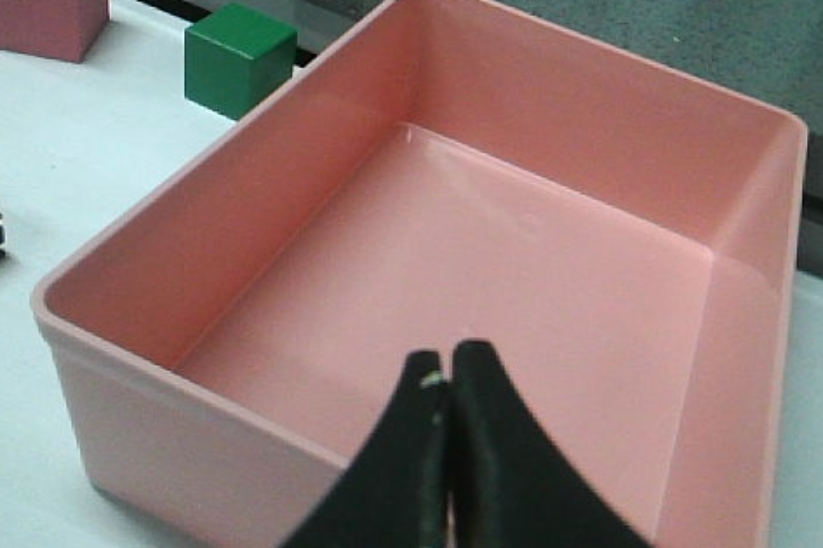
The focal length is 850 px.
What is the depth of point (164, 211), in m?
0.313
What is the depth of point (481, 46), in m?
0.495
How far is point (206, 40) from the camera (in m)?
0.508
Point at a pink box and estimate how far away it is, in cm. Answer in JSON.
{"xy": [206, 468], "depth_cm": 27.2}
